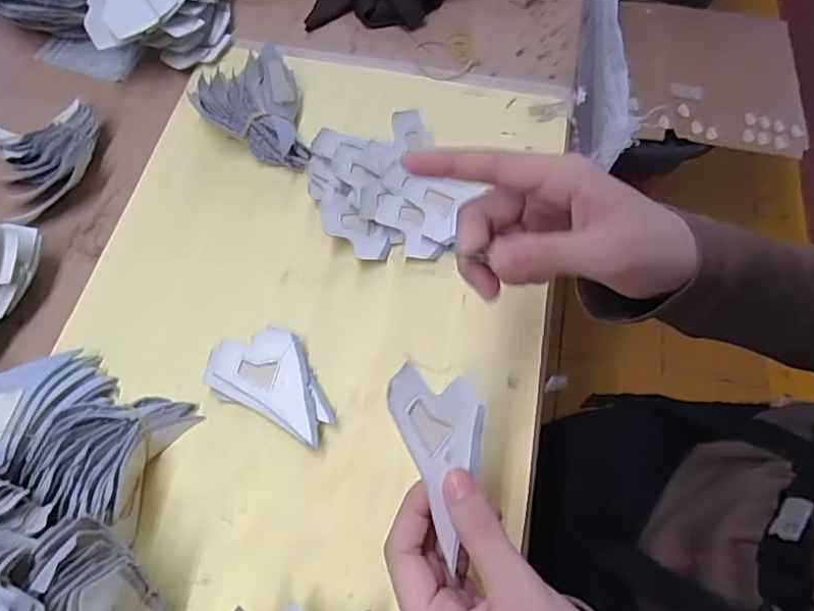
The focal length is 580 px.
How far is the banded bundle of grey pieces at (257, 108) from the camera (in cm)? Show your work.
Endpoints: (249, 54), (301, 170)
Actual span ≈ 9.8 cm
Span in pixels = √((301 - 249)² + (170 - 54)²) = 127 px
Distance = focal length × actual span / span in pixels = 580 × 9.8 / 127 = 44.8 cm
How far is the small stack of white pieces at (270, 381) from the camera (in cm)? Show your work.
Endpoints: (210, 353), (336, 421)
Actual span ≈ 9.1 cm
Span in pixels = √((336 - 210)² + (421 - 353)²) = 143 px
Distance = focal length × actual span / span in pixels = 580 × 9.1 / 143 = 36.9 cm
